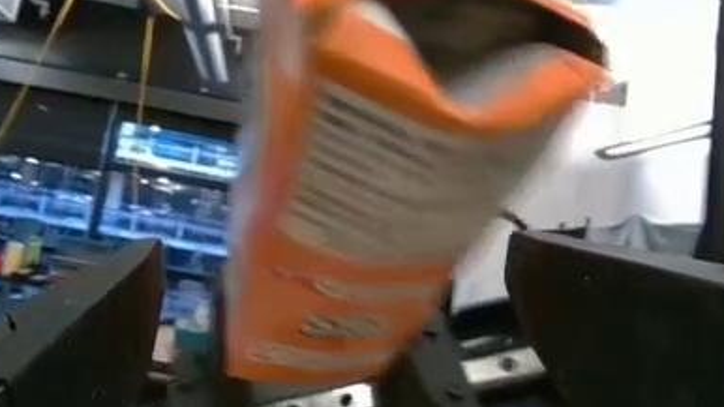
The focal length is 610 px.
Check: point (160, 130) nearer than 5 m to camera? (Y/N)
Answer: Y.
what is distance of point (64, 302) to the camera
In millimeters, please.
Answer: Approx. 74 mm.
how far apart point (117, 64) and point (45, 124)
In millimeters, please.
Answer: Approx. 437 mm.
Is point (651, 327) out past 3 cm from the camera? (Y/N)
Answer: Y.
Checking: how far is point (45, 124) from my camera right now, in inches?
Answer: Approx. 104.4 in.
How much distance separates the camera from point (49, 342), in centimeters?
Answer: Approx. 6.4 cm.
